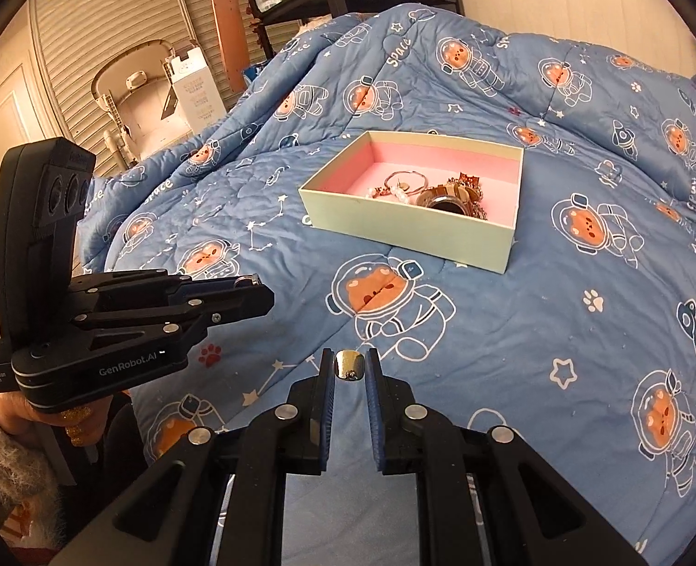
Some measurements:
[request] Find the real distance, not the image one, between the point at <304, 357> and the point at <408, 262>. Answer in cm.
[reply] Close to 12 cm.
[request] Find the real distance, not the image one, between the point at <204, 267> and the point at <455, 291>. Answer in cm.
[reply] Close to 25 cm.
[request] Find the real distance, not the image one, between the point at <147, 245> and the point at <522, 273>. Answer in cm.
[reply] Close to 48 cm.
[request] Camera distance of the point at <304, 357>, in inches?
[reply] Close to 8 in.
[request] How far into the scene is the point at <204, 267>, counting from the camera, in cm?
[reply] Estimated at 28 cm.
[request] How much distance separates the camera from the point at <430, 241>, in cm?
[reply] I'd estimate 23 cm.
